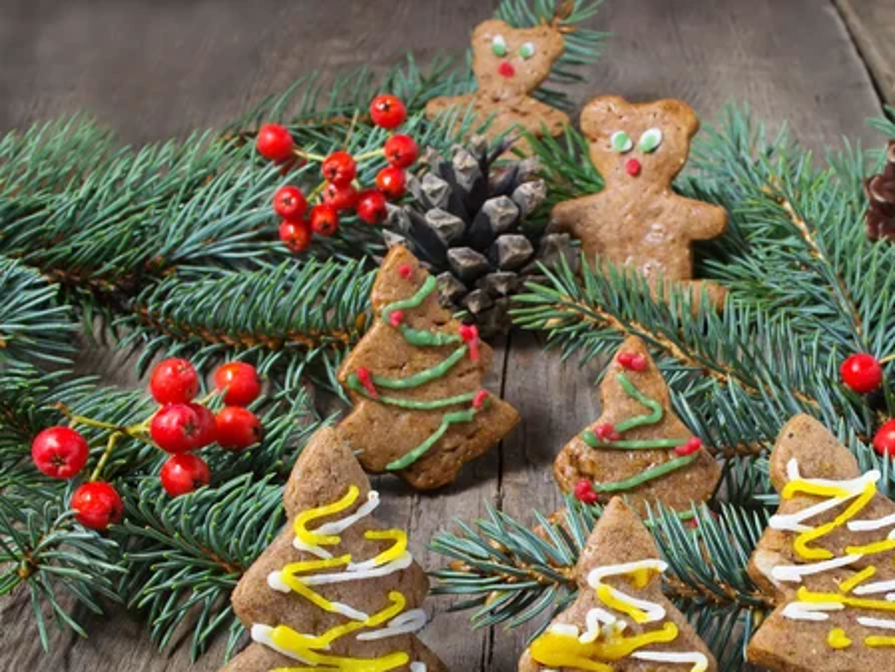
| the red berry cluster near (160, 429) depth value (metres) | 0.53 |
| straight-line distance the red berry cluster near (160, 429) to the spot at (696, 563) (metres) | 0.16 |
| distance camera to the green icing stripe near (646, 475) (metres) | 0.54 |
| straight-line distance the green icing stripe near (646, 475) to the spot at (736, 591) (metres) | 0.06 |
